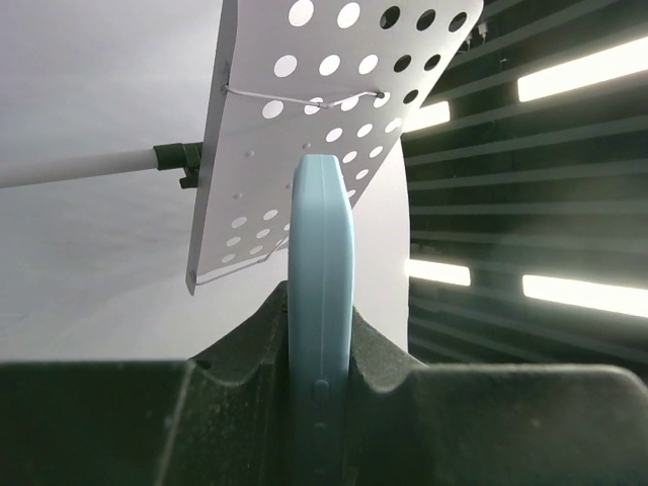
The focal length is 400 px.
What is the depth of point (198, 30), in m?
0.678
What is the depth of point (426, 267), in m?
3.127
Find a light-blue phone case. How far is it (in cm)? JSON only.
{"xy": [321, 273], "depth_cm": 8.3}
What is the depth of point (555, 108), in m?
2.185
